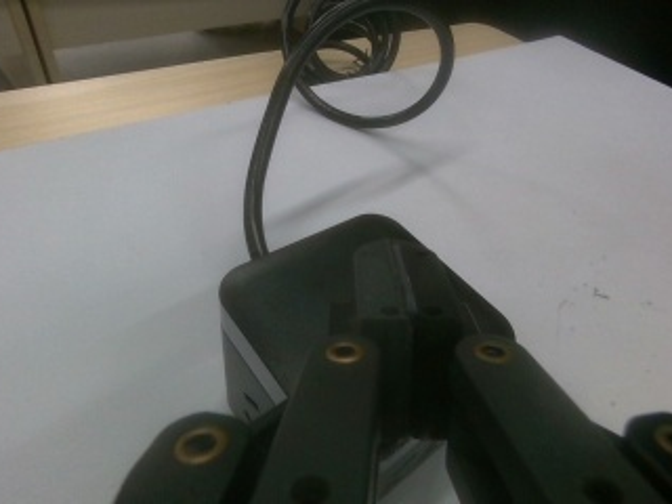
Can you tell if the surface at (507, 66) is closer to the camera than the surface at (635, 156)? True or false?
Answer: False
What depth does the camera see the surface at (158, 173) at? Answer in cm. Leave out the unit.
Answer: 22.6
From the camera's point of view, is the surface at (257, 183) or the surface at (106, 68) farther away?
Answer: surface at (106, 68)
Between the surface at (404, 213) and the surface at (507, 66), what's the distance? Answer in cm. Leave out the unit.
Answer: 24.3
